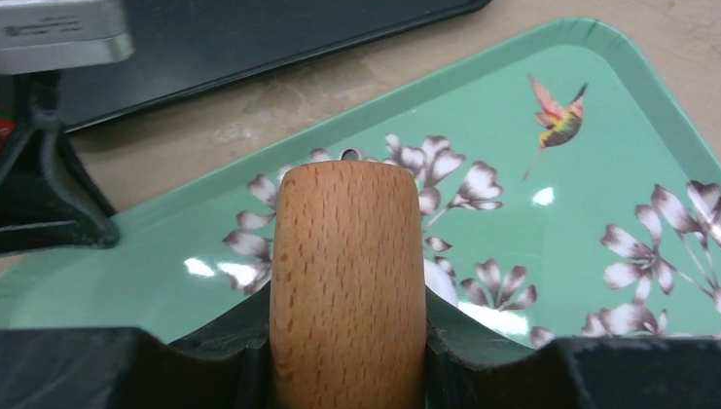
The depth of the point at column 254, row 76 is 268 mm.
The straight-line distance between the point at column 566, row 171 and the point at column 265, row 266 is 202 mm.
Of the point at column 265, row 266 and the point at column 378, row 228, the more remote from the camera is the point at column 265, row 266.
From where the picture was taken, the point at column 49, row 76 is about 167 mm away.
